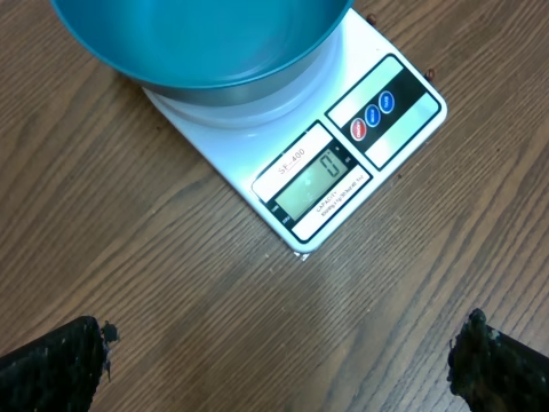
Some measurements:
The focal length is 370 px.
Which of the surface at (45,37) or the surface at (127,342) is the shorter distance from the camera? the surface at (127,342)
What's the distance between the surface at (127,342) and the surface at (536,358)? 25.0 centimetres
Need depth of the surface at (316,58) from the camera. 23.5 centimetres
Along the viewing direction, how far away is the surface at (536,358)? 7.1 centimetres
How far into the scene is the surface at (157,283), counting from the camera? 26.3 centimetres
